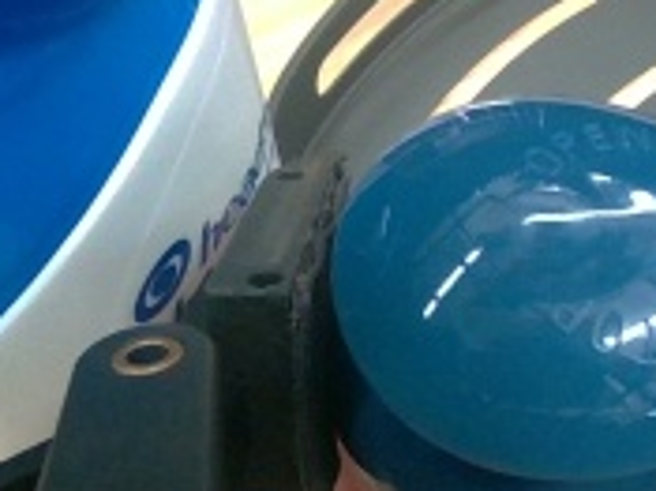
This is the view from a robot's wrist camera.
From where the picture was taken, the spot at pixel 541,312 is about 0.070 m away.
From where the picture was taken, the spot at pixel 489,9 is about 0.267 m away.
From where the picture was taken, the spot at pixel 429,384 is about 0.072 m away.
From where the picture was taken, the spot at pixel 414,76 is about 0.257 m away.
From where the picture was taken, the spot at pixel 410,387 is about 0.073 m away.
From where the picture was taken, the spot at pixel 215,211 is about 0.083 m away.
